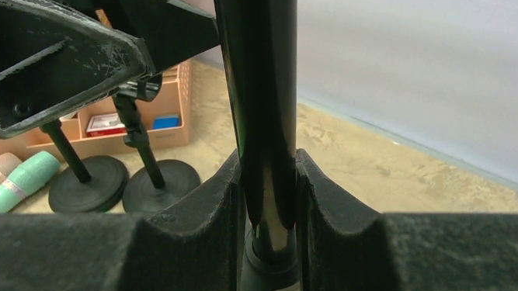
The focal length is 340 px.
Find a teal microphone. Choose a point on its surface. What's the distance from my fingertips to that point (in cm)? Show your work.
Where the fingertips would meet: at (270, 154), depth ≈ 15.0 cm
Teal microphone: at (29, 177), depth ≈ 48.4 cm
Ahead = object depth − fingertip depth = 48.4 − 15.0 = 33.4 cm
Right of the fingertips ≈ -35.5 cm
Down from the fingertips ≈ 6.7 cm
Total distance = √(ahead² + right² + down²) = √(33.4² + (-35.5)² + 6.7²) = 49.2 cm
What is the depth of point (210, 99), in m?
0.661
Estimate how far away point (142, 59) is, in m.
0.124
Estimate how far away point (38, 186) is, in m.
0.498
